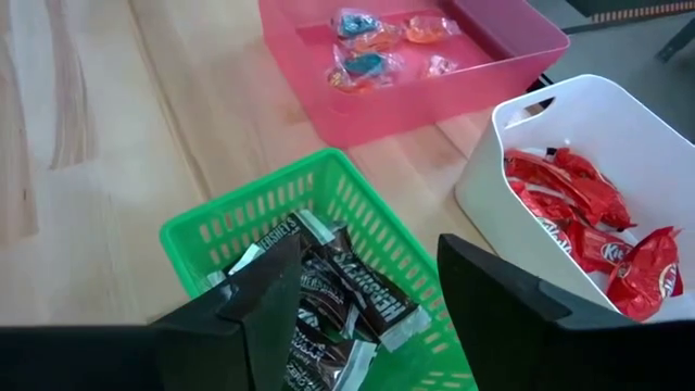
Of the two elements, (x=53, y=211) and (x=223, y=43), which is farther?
(x=223, y=43)

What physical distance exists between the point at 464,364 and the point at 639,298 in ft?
0.468

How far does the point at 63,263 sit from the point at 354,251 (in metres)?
0.177

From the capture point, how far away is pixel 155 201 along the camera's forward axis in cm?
24.4

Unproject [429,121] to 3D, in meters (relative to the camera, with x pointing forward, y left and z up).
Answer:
(0.324, -0.077, 0.067)

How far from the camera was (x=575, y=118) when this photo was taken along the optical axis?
299 millimetres

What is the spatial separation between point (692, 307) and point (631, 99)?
15.8 centimetres

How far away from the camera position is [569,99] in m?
0.284

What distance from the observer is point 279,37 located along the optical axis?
0.304 meters

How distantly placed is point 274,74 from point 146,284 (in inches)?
8.40

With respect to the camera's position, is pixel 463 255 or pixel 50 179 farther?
pixel 50 179

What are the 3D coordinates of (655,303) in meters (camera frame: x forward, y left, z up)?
(0.232, -0.205, -0.073)

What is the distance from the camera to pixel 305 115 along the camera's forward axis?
1.022ft

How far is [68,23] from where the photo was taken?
32.6 centimetres

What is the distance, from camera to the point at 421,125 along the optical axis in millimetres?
324

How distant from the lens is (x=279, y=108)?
0.312 metres

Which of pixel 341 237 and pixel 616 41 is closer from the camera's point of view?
pixel 341 237
